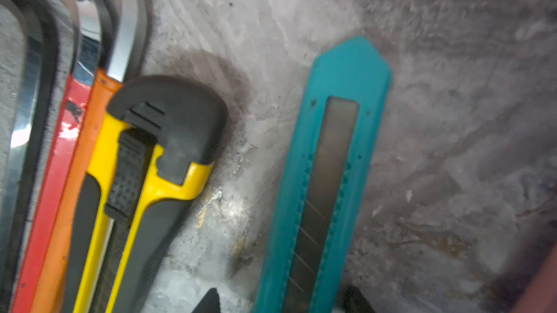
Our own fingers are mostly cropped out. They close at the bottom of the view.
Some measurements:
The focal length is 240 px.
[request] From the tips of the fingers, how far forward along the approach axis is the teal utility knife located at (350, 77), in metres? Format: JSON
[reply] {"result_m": 0.017}
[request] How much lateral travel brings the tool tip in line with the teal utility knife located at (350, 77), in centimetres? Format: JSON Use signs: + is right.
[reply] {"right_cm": 2.3}
